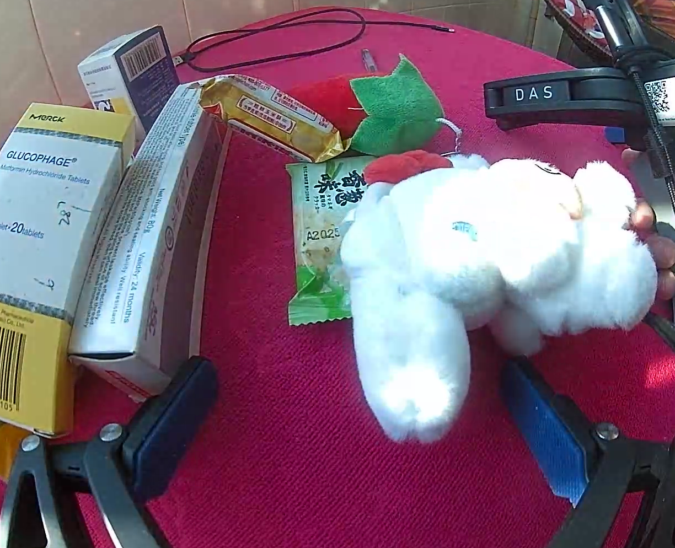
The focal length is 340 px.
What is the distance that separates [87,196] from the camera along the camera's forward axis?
0.092 meters

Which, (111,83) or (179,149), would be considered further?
(111,83)

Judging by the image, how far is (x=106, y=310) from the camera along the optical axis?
82mm

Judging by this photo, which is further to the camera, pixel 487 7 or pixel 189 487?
pixel 487 7

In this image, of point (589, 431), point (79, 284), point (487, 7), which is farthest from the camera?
point (487, 7)

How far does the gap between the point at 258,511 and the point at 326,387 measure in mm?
50

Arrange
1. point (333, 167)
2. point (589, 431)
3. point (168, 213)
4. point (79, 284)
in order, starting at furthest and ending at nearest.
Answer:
point (333, 167), point (168, 213), point (79, 284), point (589, 431)

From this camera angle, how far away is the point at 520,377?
9.1 centimetres

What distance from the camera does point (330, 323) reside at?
0.125 meters

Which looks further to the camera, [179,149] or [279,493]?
[179,149]

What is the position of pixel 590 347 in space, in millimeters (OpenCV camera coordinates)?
(104, 32, 110)

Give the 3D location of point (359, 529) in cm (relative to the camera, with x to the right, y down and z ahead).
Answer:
(0.5, 7.9, 8.3)

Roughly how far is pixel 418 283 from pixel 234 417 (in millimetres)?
76

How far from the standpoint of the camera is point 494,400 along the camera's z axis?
0.340 feet

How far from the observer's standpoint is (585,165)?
174mm

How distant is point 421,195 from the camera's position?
9.5 centimetres

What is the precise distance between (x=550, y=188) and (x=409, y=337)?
0.058 metres

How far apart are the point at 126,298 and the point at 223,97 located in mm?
100

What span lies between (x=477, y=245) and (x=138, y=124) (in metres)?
0.227

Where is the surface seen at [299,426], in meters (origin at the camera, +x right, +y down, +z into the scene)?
(-0.013, 0.050, 0.104)

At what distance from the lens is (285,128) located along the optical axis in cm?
14.7

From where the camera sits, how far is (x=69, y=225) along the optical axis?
85 millimetres

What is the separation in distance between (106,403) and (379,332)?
0.113m
